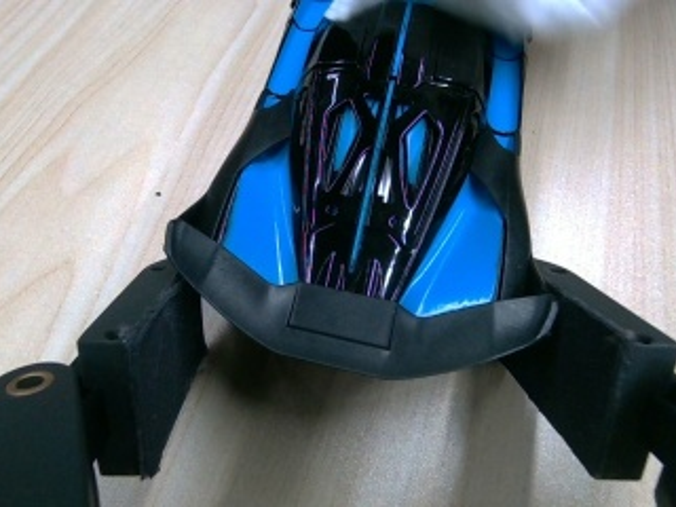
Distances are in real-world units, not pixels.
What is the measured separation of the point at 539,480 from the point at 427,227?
0.06 m

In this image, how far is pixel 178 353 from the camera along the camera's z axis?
7.8cm

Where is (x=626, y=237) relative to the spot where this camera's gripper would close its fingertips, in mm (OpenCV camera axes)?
(71, -12, 8)

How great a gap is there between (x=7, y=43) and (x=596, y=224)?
0.20 metres

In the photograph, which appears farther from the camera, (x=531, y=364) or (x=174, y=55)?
(x=174, y=55)

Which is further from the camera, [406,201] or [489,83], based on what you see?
[489,83]

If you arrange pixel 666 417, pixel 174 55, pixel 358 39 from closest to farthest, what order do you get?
pixel 666 417, pixel 358 39, pixel 174 55

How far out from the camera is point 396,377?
67 millimetres

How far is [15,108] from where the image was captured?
141 millimetres

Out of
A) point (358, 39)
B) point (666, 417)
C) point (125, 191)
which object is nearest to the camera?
point (666, 417)

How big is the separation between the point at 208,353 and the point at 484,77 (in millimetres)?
90

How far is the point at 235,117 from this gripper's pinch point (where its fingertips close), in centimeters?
6.6

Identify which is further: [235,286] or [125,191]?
[125,191]

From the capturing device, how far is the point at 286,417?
0.10 meters

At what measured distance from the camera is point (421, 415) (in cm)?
10.0

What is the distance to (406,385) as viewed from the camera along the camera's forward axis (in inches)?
4.06

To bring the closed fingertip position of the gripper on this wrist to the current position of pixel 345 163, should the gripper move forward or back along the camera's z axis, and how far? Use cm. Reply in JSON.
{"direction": "back", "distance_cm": 3.1}

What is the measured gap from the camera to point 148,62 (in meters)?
0.15

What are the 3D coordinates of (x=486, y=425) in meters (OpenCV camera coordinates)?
(0.032, 0.037, 0.100)

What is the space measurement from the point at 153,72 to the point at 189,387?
0.11 meters

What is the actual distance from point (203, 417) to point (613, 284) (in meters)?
0.10

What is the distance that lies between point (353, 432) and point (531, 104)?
0.361 ft

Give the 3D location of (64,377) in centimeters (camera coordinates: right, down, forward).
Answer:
(-3.8, 1.7, 6.1)

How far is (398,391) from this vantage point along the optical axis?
0.10m

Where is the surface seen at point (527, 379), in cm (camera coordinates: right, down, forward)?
(3.8, 2.5, 9.5)

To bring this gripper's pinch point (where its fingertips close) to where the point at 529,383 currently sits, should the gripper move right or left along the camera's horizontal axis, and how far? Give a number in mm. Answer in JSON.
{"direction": "right", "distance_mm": 34}

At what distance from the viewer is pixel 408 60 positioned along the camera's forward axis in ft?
0.30
